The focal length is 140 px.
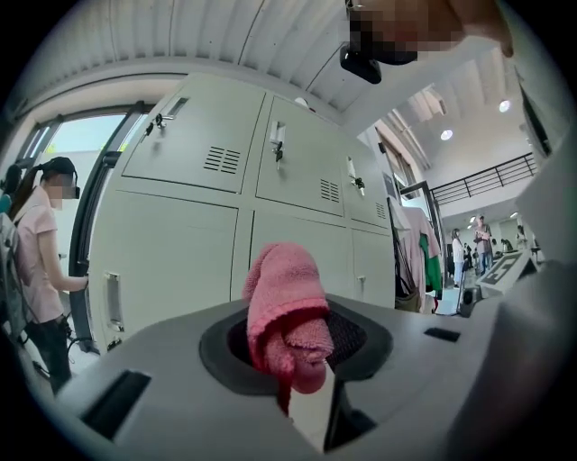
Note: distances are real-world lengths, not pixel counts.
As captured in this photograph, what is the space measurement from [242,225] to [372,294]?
1.471 ft

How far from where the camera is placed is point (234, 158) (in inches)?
10.33

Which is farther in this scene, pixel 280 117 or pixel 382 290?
pixel 382 290

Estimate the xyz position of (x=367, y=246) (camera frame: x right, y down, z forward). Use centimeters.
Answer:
(25.3, 5.9, 40.8)

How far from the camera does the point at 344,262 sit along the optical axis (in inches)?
13.65

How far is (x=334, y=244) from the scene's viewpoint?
34.2cm

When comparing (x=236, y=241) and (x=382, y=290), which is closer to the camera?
(x=236, y=241)

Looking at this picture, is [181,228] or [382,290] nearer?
[181,228]

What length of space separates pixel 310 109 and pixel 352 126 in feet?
3.57

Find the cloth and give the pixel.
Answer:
(287, 315)

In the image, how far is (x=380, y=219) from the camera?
48.2 cm

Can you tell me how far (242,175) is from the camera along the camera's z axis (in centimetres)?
26.4

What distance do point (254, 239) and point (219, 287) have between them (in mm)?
107

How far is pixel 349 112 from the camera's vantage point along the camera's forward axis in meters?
1.12

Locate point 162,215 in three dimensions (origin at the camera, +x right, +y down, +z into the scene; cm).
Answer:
(-21.8, -2.2, 18.3)

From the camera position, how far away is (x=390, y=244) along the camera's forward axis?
0.49 m

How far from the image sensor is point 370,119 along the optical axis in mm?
1039

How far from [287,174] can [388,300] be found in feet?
1.89
